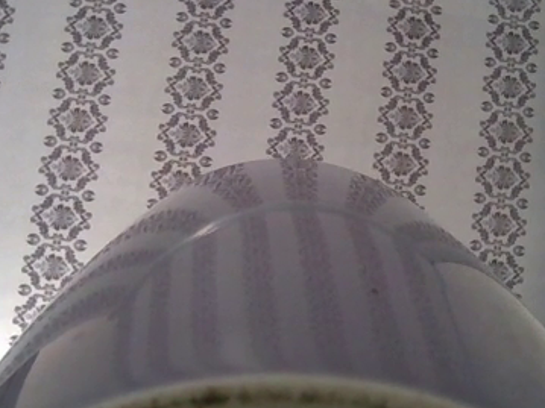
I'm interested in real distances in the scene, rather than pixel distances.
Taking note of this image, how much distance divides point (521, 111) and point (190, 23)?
17.27 inches

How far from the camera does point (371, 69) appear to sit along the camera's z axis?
0.75 m

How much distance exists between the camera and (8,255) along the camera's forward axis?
0.70 metres

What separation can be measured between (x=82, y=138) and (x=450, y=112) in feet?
1.51

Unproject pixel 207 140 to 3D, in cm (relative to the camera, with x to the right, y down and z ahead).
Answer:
(-8.0, -7.9, 73.2)

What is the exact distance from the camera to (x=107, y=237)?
0.71m

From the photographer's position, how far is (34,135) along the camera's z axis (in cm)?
71.6

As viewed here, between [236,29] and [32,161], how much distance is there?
29.8cm

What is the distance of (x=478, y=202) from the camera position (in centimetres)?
75.3

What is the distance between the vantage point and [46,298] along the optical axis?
0.70 m

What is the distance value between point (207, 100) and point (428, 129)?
281 mm

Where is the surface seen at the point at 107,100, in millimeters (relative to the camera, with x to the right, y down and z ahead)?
(-203, -127, 726)

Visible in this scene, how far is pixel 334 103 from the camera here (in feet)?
2.45

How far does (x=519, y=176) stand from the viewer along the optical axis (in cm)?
75.9

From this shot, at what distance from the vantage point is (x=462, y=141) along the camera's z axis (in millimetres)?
757

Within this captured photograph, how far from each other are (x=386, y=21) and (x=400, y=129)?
14.2cm

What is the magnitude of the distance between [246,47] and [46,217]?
1.052 feet

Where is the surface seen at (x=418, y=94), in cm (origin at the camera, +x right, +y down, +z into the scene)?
(18.6, -14.0, 75.7)
